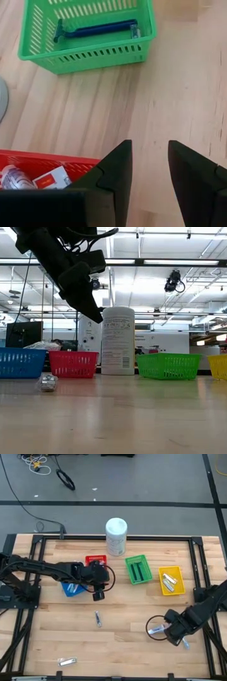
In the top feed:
The depth at the dark blue razor located at (99,28) is twenty-seven centimetres.
To center on the dark blue razor located at (99,28), the arm must translate left.
The green basket located at (86,53) sits twenty-two centimetres from the camera.
In this image, the green basket located at (86,53) sits on the gripper's left.
